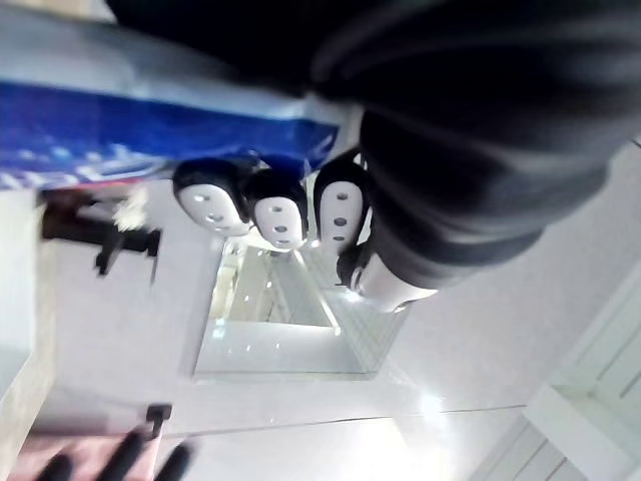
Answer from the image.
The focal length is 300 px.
<question>The tube located at x=150, y=130 — depth?</question>
<answer>0.066m</answer>
<question>Which has more distance from the camera: the surface at x=317, y=47 or the surface at x=183, y=430?</question>
<answer>the surface at x=183, y=430</answer>
<question>What is the depth value of the surface at x=277, y=225?</question>
<answer>0.109m</answer>
<question>How far is the tube located at x=150, y=130 to the surface at x=183, y=430?</question>
<answer>1.046m</answer>
